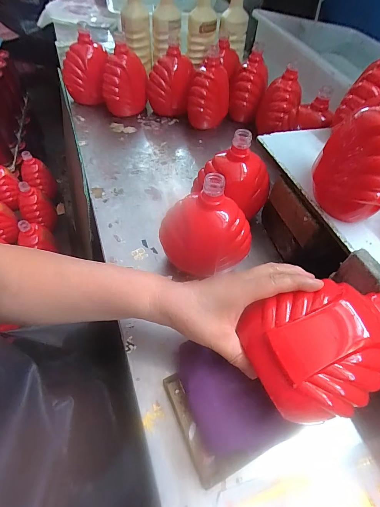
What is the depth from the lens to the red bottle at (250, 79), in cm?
70.8
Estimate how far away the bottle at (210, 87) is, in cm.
69.8
